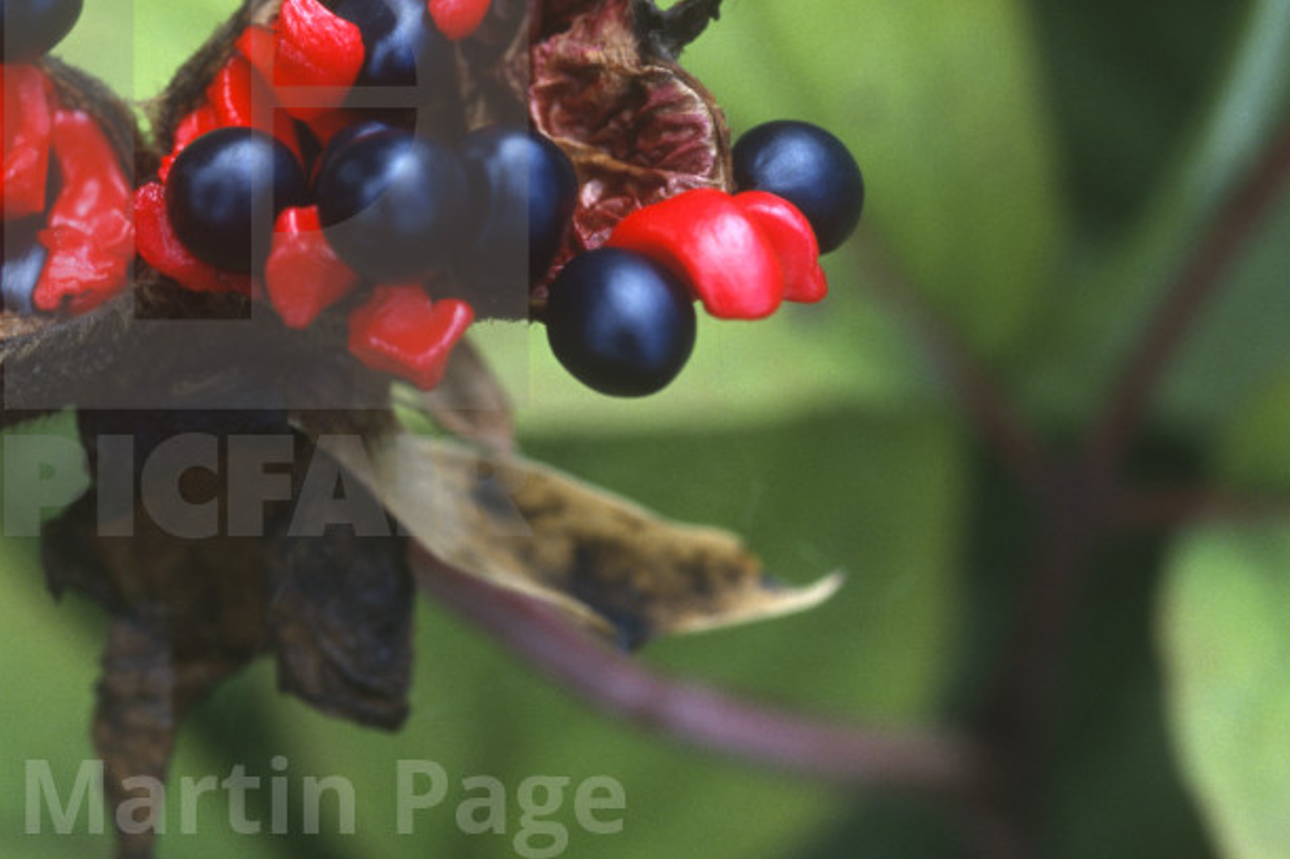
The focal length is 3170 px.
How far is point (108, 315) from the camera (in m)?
0.134
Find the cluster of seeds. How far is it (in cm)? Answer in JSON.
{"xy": [233, 176], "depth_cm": 12.7}
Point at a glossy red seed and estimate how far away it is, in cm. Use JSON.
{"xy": [85, 222], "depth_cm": 13.6}
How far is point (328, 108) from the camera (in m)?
0.131
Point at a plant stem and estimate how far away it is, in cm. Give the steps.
Position in the image: (704, 701)
Opposite edges: (416, 568), (970, 796)
Apparent size = √((970 - 416)² + (796 - 568)²) = 599 px
Actual size ≈ 3.5 cm
Distance from the camera = focal length · actual size / apparent size = 3170 · 3.5 / 599 = 18.5 cm
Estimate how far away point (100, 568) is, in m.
0.146
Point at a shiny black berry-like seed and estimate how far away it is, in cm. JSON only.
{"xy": [511, 212], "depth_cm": 12.6}
